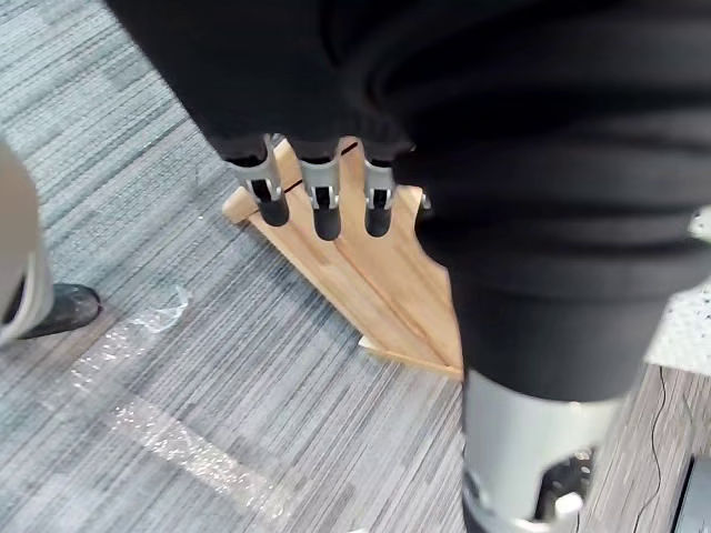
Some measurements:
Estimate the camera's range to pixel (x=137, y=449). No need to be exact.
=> It's about 49 cm away.
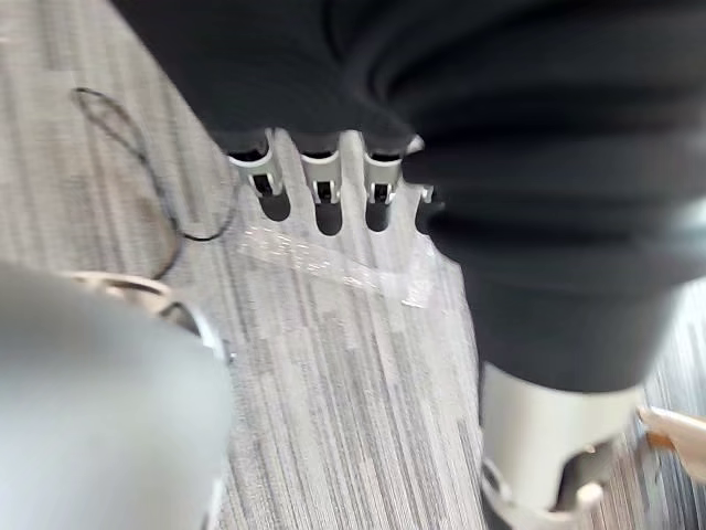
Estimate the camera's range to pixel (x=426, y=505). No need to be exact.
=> It's about 66 cm away.
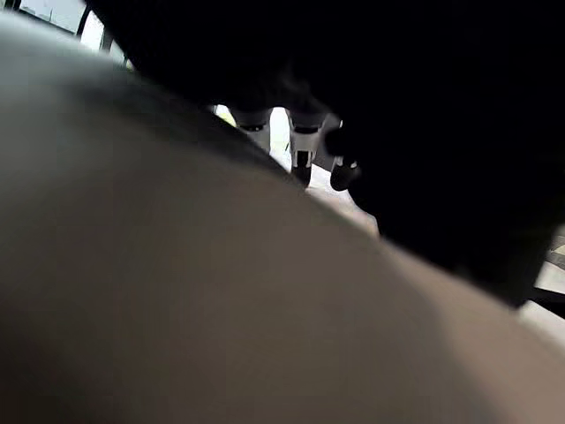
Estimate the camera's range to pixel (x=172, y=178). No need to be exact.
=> It's about 5 cm away.
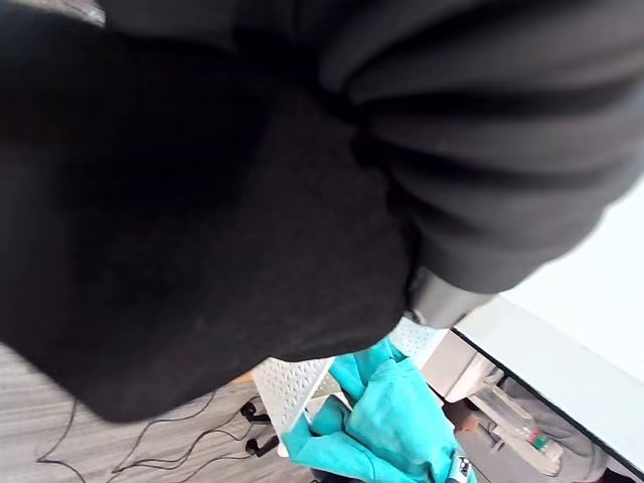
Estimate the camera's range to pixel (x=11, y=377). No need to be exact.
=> It's about 64 cm away.
